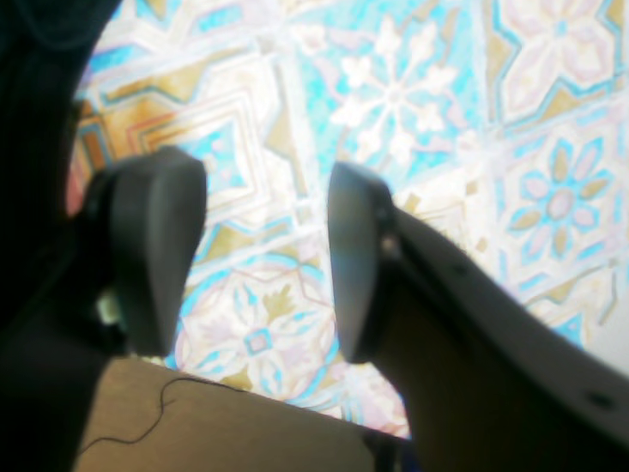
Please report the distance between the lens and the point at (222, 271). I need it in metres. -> Approximately 0.209m.
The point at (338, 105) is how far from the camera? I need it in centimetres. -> I'd estimate 20.8cm.
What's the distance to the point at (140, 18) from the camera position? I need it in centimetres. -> Depth: 16.4cm.
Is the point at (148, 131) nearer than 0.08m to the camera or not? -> No
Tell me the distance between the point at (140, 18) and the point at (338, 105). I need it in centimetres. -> Around 8.9cm, point to point.
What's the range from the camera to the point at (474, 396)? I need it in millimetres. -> Somewhere near 71mm.
